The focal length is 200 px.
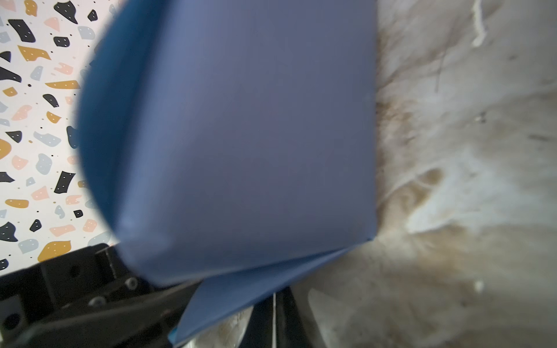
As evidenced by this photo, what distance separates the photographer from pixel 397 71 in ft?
0.26

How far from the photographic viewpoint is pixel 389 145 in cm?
7.7

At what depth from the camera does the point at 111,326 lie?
0.272 feet

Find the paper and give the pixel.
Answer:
[241, 135]

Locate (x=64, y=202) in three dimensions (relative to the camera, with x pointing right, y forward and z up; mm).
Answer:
(-530, 491, -72)

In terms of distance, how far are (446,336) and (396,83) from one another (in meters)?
0.08

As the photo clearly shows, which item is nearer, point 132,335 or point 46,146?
point 132,335

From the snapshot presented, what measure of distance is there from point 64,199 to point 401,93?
0.72 meters

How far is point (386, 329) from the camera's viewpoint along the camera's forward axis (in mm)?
65

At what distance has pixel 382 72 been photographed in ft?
0.28

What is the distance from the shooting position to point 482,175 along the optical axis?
5.6 centimetres

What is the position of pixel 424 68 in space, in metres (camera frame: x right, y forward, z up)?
(0.056, 0.073, 0.037)

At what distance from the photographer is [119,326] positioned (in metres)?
0.08

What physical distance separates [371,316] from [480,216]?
0.150 ft

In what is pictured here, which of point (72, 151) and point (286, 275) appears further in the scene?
point (72, 151)

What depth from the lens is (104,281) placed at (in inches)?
4.93

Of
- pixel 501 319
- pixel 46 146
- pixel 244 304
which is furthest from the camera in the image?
pixel 46 146
